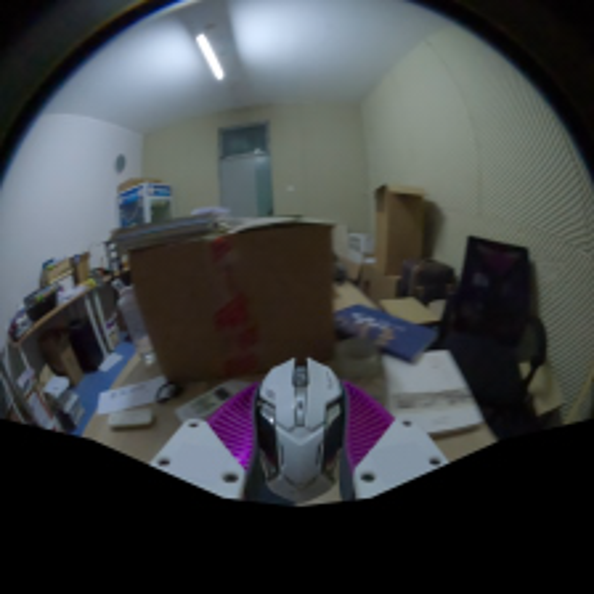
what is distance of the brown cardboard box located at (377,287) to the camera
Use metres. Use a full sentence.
From the lens, the brown cardboard box located at (377,287) is about 2.257m away.
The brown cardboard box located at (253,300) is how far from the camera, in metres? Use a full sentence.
The distance from the camera to the brown cardboard box located at (253,300) is 0.444m.
